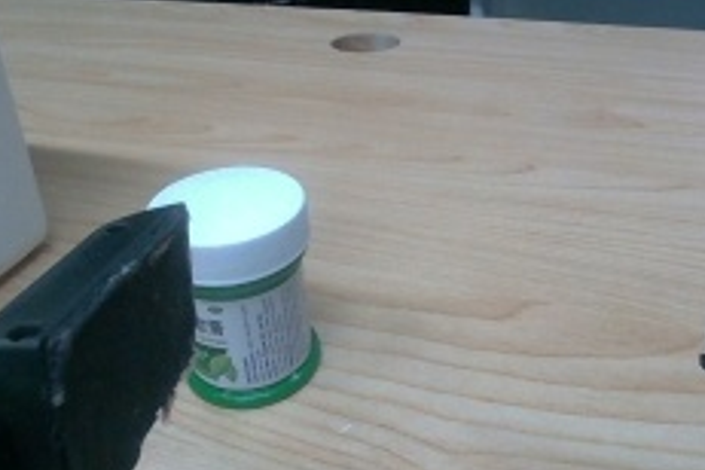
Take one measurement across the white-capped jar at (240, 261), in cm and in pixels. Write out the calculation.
Physical size ≈ 6.5 cm
Edge pixels: (220, 168), (272, 401)
Size in pixels = √((272 − 220)² + (401 − 168)²) = 239 px
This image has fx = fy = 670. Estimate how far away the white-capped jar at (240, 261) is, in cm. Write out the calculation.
Distance = focal length × physical size ÷ size in pixels = 670 × 6.5 ÷ 239 = 18.2 cm
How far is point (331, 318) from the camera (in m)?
0.212
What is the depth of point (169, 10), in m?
0.580
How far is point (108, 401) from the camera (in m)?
0.074
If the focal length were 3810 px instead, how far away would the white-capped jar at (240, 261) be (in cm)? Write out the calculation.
Distance = focal length × physical size ÷ size in pixels = 3810 × 6.5 ÷ 239 = 103.6 cm
